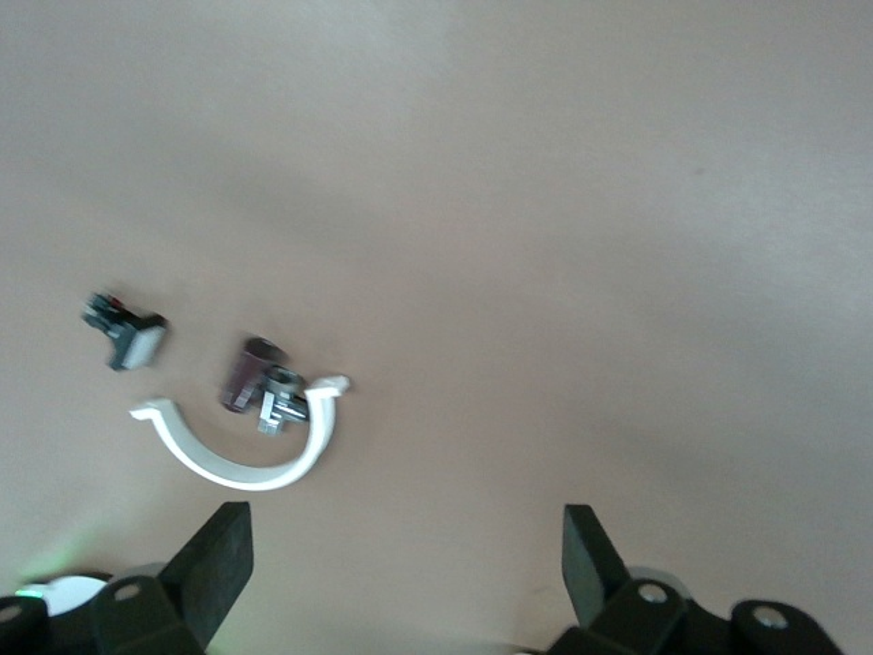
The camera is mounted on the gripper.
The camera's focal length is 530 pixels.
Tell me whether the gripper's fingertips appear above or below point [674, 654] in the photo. The gripper's fingertips appear above point [674, 654] in the photo.
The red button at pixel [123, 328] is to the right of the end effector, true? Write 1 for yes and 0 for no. 0
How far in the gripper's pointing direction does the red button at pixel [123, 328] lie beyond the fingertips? The red button at pixel [123, 328]: 10.9 in.
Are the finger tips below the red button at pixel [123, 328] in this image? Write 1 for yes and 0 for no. 1.
